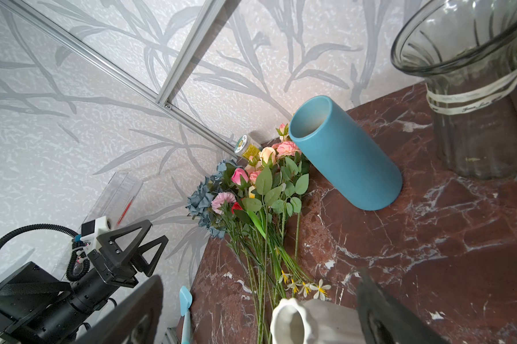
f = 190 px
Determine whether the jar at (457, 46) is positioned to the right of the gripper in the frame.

yes

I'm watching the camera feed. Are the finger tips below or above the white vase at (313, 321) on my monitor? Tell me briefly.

The finger tips appear above the white vase at (313, 321) in the camera image.

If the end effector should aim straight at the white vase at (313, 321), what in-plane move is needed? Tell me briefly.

That's 2.1 in right and 4.7 in down.

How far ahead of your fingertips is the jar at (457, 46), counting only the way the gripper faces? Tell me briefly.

Around 7.0 in forward.

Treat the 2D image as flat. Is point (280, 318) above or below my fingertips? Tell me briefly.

Point (280, 318) appears below the fingertips in the 2D image.

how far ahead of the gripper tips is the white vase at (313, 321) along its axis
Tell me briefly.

Around 1.9 in forward.

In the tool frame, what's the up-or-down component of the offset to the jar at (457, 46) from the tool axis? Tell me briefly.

That's 4.3 in up, gripper frame.

